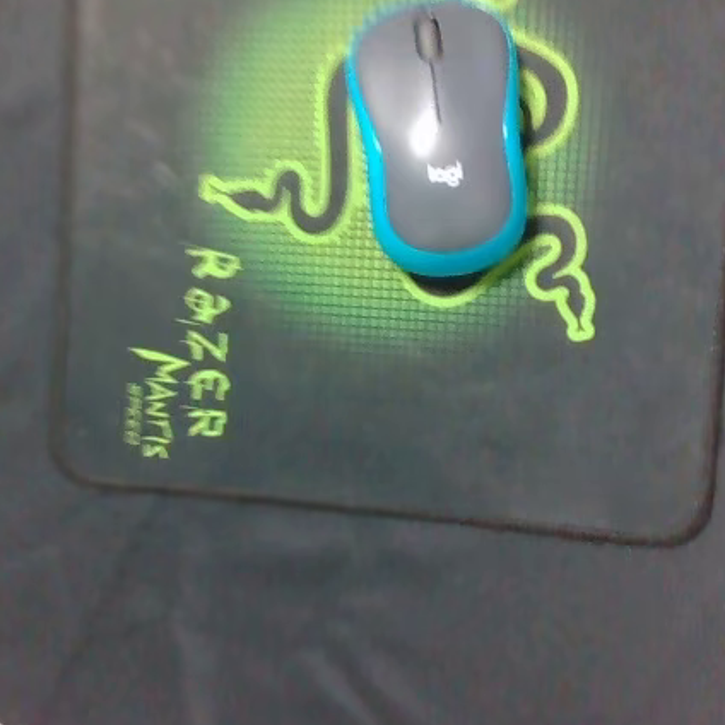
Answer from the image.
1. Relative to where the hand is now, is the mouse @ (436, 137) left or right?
right
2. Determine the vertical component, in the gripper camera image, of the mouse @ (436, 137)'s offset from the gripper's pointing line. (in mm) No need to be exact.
1 millimetre up
